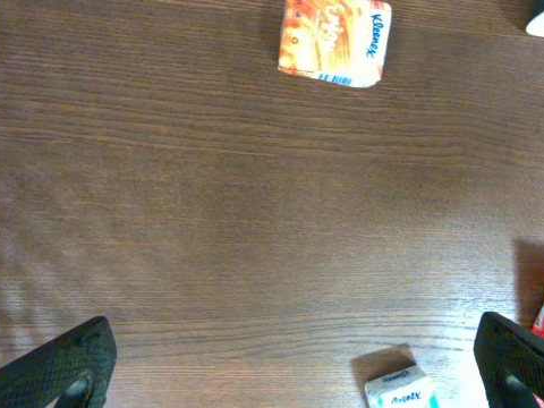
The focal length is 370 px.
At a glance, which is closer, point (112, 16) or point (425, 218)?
point (112, 16)

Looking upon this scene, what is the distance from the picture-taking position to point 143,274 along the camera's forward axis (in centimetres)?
29.5

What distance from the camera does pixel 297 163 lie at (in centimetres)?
29.0

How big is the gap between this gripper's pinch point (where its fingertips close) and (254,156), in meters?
0.21

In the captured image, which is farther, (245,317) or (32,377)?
(245,317)

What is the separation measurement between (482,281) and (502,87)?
0.546 feet

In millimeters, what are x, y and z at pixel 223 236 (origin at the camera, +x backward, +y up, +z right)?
(-294, -25, -37)

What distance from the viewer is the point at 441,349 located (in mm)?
318

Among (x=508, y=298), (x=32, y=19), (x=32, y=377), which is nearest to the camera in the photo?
(x=32, y=377)

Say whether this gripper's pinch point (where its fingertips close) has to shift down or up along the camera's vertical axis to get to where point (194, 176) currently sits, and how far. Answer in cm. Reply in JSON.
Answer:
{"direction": "up", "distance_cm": 5.5}

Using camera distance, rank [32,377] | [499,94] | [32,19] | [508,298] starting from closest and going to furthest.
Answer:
1. [32,377]
2. [32,19]
3. [499,94]
4. [508,298]

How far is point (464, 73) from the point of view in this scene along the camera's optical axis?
28.6 cm

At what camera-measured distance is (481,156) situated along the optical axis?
11.67 inches

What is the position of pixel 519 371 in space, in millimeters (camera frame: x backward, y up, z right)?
(-74, -36, 53)

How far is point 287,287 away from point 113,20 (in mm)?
238

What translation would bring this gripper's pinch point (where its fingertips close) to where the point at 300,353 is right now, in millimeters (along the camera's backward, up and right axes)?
(-216, -93, 19)

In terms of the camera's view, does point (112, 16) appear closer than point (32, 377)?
No

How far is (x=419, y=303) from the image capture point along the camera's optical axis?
0.31 metres

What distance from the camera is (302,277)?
0.30 metres

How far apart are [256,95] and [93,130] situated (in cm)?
12.3

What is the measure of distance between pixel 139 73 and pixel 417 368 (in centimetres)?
32.9

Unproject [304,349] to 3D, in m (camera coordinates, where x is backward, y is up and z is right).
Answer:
(-0.311, -0.124, 0.028)

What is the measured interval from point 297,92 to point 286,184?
0.234 feet

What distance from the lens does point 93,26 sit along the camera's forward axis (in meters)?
0.27

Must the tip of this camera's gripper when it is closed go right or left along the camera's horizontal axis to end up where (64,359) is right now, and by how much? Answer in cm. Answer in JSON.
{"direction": "left", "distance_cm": 4.8}

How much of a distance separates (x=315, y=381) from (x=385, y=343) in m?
0.07

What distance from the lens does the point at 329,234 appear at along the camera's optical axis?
0.30 metres
